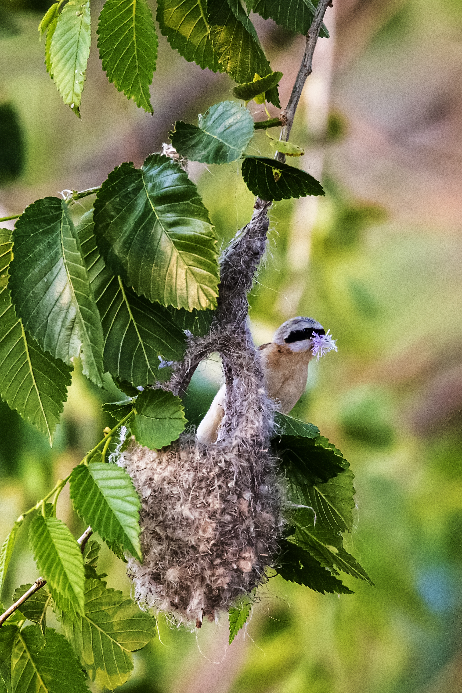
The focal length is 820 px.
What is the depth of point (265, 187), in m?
0.341
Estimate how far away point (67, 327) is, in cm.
31.8
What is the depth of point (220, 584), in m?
0.370
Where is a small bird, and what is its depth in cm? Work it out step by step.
Location: (278, 370)
Edges: (199, 441), (323, 328)
Span in pixels = sqrt((323 - 199)^2 + (441 - 328)^2) = 168 px
Physical span ≈ 9.9 cm
Distance = focal length * physical span / span in pixels = 820 * 9.9 / 168 = 48.3 cm
